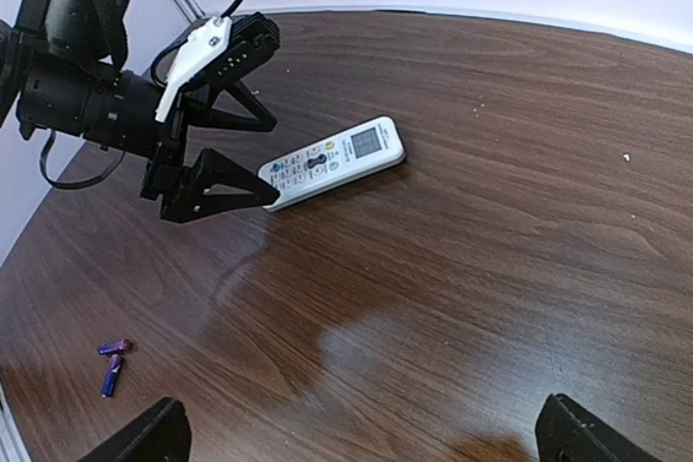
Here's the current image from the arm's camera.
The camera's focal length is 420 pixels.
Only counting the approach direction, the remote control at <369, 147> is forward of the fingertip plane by 27.1 centimeters.
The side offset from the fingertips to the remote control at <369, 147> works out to 0.7 centimeters right.
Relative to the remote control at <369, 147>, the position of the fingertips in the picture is lower.
